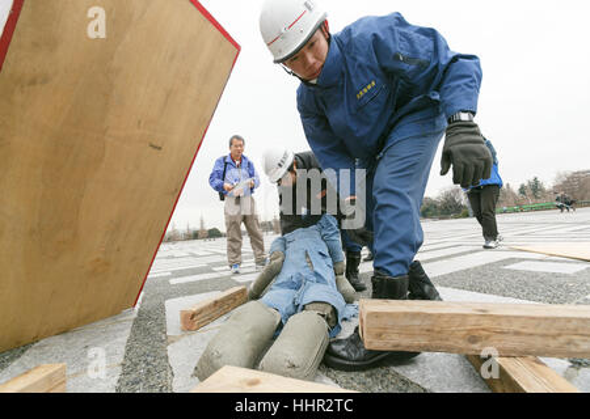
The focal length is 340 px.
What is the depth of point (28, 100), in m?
0.891
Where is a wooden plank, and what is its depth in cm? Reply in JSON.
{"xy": [258, 382], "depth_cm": 67.1}
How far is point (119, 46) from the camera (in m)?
1.013
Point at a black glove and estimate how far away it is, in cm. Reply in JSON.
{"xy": [466, 153], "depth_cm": 105.6}
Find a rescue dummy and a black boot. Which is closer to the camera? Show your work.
Rescue dummy: pixel (287, 308), depth ≈ 114.5 cm
Black boot: pixel (354, 343), depth ≈ 92.7 cm
Compare the depths: 92.7 < 114.5
Answer: black boot
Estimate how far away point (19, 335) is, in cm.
112.9
